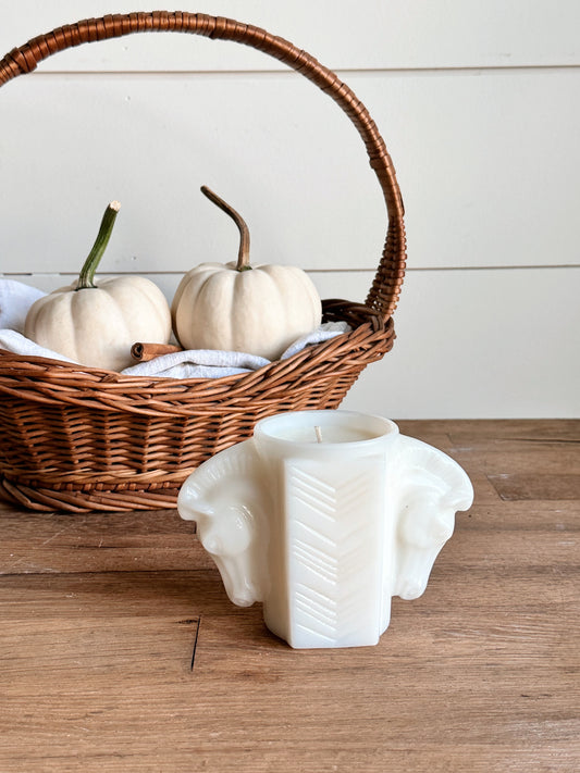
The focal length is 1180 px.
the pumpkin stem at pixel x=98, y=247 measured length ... 0.061 meters
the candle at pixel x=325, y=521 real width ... 0.136 meters
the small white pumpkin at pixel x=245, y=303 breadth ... 0.095 meters
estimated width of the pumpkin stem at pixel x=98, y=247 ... 0.008 meters
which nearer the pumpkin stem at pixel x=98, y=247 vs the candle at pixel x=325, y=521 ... The candle
